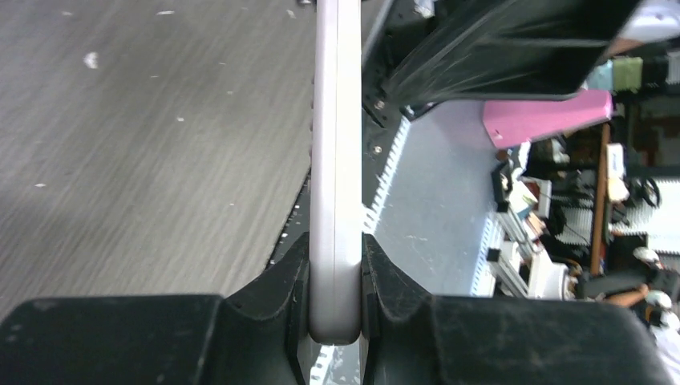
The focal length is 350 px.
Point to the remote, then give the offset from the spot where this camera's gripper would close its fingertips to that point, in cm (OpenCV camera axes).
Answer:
(337, 160), offset (0.3, -2.9, -3.8)

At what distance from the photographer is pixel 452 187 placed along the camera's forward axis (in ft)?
1.980

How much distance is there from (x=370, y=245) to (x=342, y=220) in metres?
0.019

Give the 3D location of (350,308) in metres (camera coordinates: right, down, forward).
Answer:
(0.003, 0.034, 0.101)

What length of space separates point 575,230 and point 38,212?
3920 mm

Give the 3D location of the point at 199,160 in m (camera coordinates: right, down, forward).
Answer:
(-0.110, -0.025, 0.270)

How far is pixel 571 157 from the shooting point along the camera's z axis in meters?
3.233

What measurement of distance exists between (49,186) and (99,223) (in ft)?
0.113

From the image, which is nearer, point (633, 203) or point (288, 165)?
point (288, 165)

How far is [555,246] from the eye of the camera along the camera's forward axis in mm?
3280

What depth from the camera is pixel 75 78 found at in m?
0.211

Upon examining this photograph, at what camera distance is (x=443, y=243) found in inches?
22.76

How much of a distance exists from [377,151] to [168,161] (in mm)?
250

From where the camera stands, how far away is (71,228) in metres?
0.211

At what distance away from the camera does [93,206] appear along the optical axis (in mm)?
219

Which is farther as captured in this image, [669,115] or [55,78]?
[669,115]

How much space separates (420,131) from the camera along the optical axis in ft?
1.702

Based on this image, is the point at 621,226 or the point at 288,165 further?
the point at 621,226
